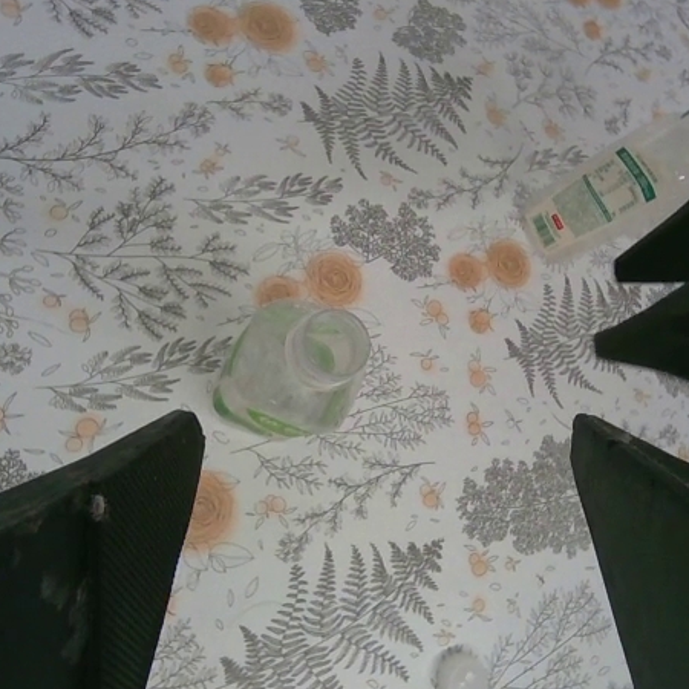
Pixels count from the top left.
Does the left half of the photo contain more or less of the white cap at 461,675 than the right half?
less
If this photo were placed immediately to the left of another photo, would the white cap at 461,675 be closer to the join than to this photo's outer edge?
yes
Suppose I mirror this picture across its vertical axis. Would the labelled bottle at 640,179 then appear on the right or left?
left
